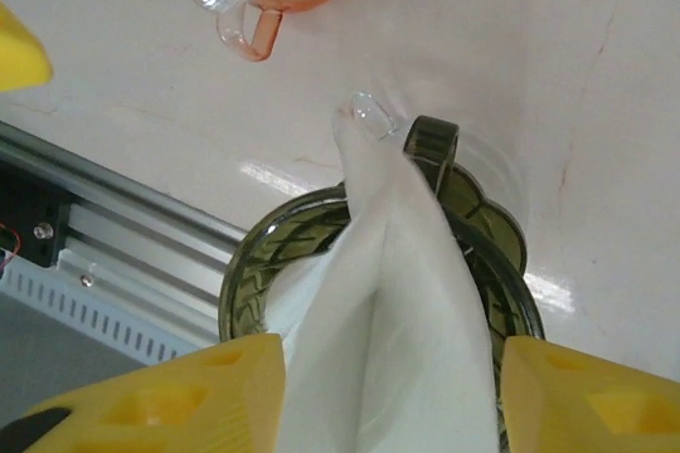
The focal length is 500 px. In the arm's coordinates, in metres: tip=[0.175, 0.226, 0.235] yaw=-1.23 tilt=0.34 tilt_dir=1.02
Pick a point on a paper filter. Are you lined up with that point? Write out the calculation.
Paper filter: at (389, 321)
Where the gripper would land: (421, 291)
Error right in the image ~ -0.009 m
Error up in the image ~ -0.010 m
Image right, in the arm's axes = (cos(yaw), sin(yaw)) = (cos(-1.23), sin(-1.23)) = (0.334, -0.942)
Image up, in the arm's axes = (-sin(yaw), cos(yaw)) = (0.942, 0.334)
Move = error right * image right + error up * image up = -0.009 * (0.334, -0.942) + (-0.010) * (0.942, 0.334) = (-0.012, 0.005) m
Target = tip + move = (0.175, 0.226) + (-0.012, 0.005) = (0.163, 0.231) m
Distance to move = sqrt((-0.012)**2 + 0.005**2) = 0.013 m
Lined up (within 0.02 m)? 0.013 < 0.02, so yes
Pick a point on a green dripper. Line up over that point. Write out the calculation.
Green dripper: at (244, 259)
Where the gripper would land: (421, 291)
Error right in the image ~ -0.060 m
Error up in the image ~ -0.004 m
Image right, in the arm's axes = (cos(yaw), sin(yaw)) = (cos(-1.23), sin(-1.23)) = (0.334, -0.942)
Image up, in the arm's axes = (-sin(yaw), cos(yaw)) = (0.942, 0.334)
Move = error right * image right + error up * image up = -0.060 * (0.334, -0.942) + (-0.004) * (0.942, 0.334) = (-0.024, 0.055) m
Target = tip + move = (0.175, 0.226) + (-0.024, 0.055) = (0.151, 0.281) m
Distance to move = sqrt((-0.024)**2 + 0.055**2) = 0.060 m
Lined up before moving (within 0.02 m)? 0.060 >= 0.02, so no
